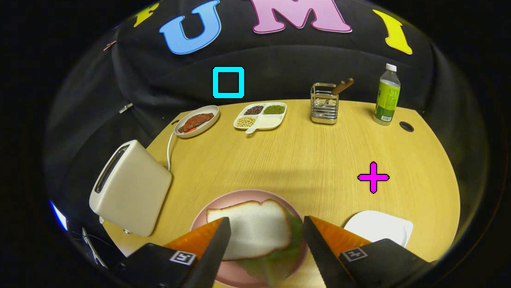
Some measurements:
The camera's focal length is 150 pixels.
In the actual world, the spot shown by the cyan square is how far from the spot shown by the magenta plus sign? They're about 639 mm apart.
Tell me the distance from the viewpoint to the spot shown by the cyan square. I'd estimate 607 mm.
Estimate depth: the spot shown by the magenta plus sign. Close to 225 mm.
